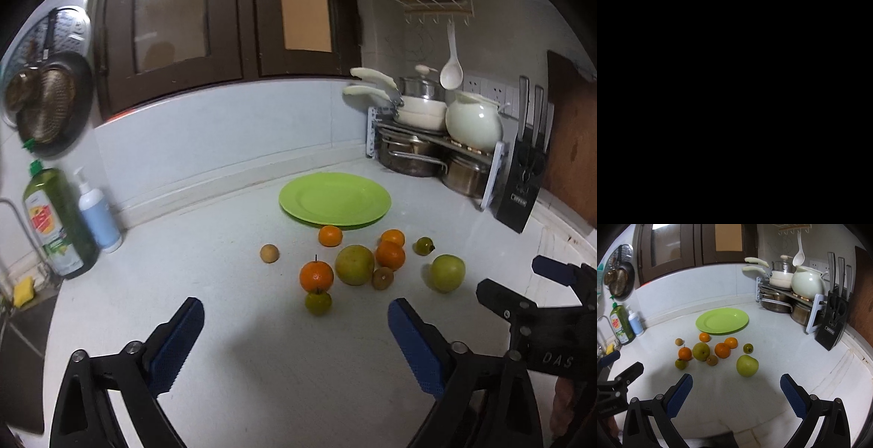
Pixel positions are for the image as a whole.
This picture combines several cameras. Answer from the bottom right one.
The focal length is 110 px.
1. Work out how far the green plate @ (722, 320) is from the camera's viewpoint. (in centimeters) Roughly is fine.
~44 centimeters.
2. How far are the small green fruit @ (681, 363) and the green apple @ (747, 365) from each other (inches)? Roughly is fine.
~7 inches.
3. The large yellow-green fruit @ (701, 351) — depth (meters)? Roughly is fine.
~0.25 meters.
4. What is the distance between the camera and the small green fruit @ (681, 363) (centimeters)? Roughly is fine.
~24 centimeters.
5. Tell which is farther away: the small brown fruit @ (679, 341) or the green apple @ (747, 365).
The small brown fruit.
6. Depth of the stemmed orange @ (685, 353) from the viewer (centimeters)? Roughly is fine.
~26 centimeters.
